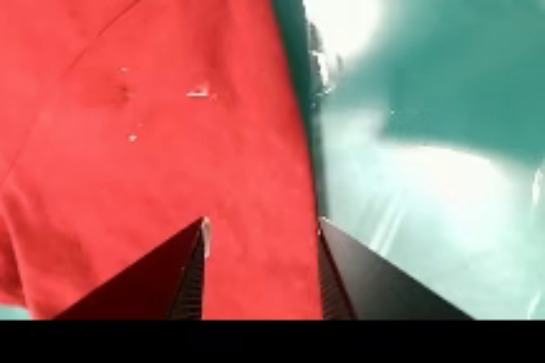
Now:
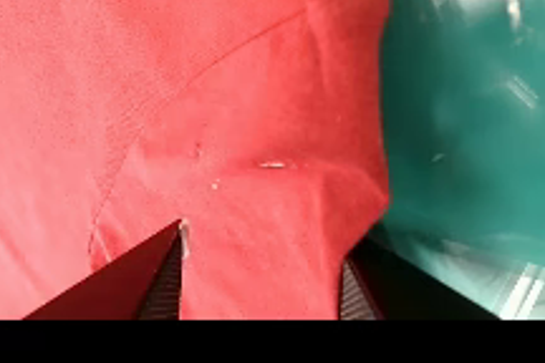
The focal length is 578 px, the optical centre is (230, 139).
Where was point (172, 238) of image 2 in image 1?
on the gripper
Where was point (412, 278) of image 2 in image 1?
on the gripper
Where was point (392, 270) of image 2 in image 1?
on the gripper
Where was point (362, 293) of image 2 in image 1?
on the gripper
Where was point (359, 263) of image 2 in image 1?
on the gripper
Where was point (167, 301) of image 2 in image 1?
on the gripper
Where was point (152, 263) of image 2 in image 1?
on the gripper
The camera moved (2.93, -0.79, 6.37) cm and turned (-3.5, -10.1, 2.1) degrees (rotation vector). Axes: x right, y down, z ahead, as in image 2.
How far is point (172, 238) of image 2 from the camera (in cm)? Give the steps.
In image 1: it moves with the camera, so can't triangulate
Depth by eye ~ 17.8 cm
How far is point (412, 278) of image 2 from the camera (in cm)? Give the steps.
In image 1: it moves with the camera, so can't triangulate
Depth by eye ~ 14.6 cm
